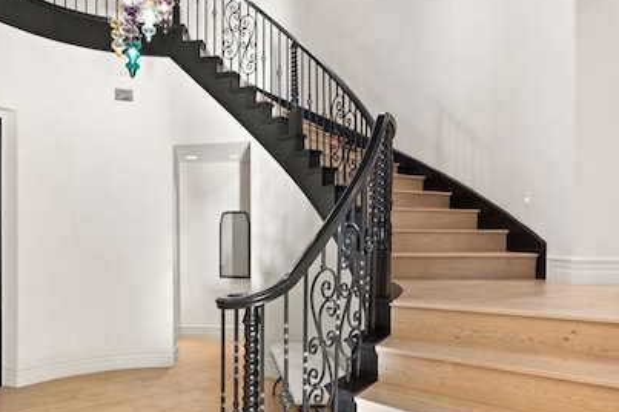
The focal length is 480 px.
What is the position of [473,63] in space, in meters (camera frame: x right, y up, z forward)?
(1.44, 1.25, 4.63)

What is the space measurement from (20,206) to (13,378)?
1.63m

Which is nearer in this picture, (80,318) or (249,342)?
(249,342)

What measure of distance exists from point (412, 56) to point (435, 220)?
75.2 inches

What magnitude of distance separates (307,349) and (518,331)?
0.95 meters

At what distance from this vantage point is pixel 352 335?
246 centimetres

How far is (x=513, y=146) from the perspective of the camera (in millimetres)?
4266

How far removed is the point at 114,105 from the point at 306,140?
83.5 inches

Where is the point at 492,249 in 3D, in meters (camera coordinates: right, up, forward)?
(1.50, -0.38, 4.21)

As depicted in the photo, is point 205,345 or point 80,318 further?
point 205,345

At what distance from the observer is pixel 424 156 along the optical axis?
16.6 feet

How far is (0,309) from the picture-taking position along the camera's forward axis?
4.19m

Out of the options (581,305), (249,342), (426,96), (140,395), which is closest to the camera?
(249,342)

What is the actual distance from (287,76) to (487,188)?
2.74 m

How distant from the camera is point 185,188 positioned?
7.08 m

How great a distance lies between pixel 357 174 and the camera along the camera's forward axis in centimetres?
249

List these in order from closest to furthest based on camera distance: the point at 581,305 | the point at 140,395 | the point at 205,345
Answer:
the point at 581,305 → the point at 140,395 → the point at 205,345

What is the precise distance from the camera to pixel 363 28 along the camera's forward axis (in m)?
5.77

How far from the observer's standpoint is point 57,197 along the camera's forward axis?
4554 mm

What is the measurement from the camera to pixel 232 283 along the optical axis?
6935 millimetres

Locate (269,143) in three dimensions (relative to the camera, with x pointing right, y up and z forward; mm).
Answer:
(-394, 581, 4612)

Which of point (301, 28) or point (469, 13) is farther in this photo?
point (301, 28)

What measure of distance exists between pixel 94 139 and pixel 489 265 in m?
3.91
